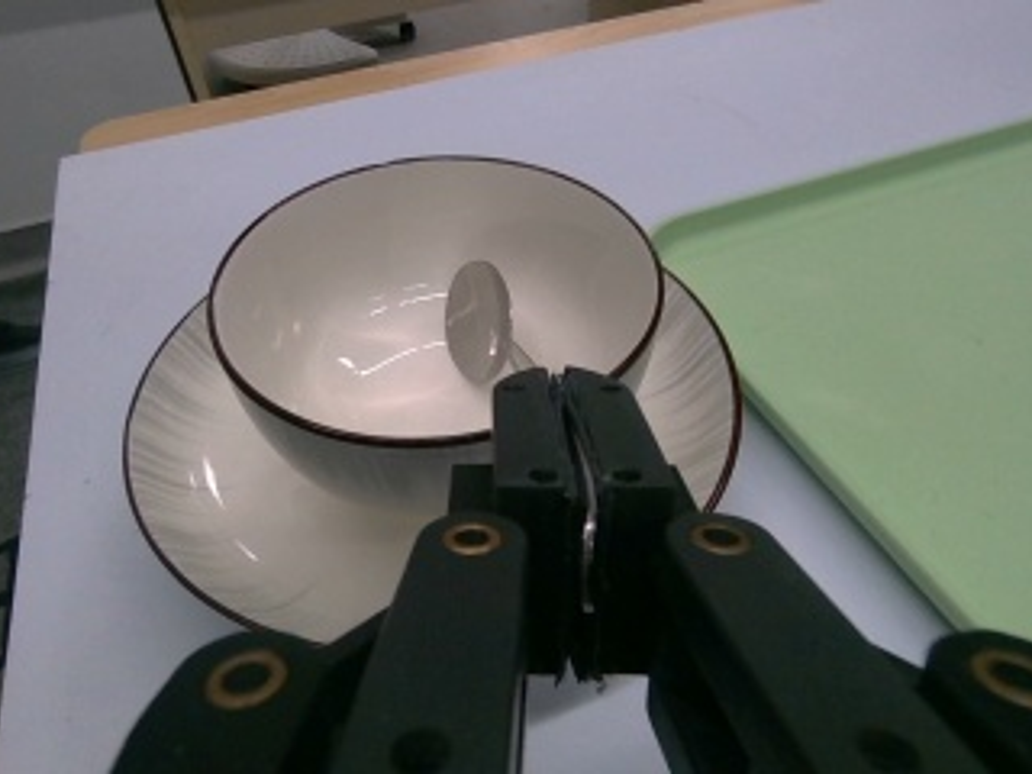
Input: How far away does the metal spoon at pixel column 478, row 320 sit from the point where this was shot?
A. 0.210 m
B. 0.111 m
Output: A
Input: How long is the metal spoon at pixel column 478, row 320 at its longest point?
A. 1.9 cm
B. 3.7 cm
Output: B
